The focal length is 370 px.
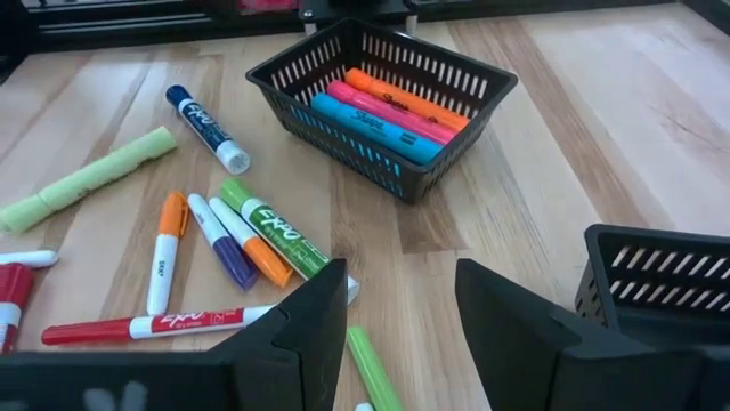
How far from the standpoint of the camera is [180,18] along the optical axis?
1.296 feet

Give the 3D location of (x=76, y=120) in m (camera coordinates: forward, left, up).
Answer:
(0.319, 0.252, 0.077)

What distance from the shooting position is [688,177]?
0.837 feet

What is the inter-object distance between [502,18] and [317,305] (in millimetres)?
427

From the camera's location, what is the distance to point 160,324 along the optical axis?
0.643 ft

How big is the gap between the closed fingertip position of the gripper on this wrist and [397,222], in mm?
133

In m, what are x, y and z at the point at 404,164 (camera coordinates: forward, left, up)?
(0.217, -0.022, 0.026)

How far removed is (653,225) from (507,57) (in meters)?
0.20

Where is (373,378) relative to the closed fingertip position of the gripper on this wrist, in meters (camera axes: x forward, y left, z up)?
(0.067, 0.007, -0.062)

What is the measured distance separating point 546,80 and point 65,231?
0.40 metres

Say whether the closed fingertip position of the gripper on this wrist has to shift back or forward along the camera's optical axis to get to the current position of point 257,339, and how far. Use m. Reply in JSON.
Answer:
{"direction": "back", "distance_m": 0.047}

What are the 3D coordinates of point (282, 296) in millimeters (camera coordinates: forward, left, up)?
(212, 48, -50)

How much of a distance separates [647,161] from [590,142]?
4.0 cm

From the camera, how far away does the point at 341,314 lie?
91 millimetres

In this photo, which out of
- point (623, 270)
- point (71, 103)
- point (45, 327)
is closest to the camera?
point (623, 270)

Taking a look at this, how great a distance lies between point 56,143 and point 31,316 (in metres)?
0.16

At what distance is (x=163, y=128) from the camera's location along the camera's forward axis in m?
0.28

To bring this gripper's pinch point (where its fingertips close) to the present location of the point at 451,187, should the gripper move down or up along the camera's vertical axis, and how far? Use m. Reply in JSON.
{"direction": "up", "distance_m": 0.033}

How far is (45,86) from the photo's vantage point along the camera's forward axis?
35.3 cm

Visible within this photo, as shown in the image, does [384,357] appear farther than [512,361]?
Yes

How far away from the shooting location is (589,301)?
172 millimetres

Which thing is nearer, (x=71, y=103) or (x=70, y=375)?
(x=70, y=375)

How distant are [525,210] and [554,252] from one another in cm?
3.4

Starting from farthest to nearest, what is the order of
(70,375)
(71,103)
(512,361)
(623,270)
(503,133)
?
(71,103)
(503,133)
(623,270)
(512,361)
(70,375)

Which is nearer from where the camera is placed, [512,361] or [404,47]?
[512,361]

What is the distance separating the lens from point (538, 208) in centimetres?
24.4

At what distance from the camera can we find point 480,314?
8.7cm
